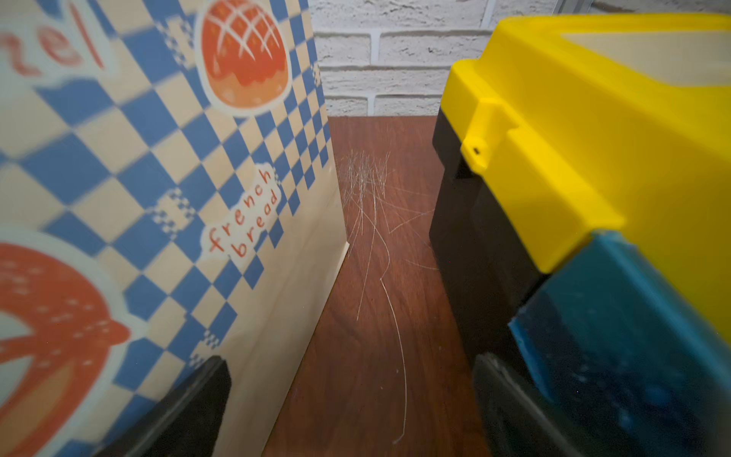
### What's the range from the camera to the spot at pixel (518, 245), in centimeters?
10.9cm

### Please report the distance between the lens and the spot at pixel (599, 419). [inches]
3.0in

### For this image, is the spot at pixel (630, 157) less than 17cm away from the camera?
Yes

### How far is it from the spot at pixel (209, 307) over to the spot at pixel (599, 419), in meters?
0.133m

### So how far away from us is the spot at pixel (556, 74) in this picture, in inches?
4.1in

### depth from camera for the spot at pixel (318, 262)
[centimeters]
19.1cm

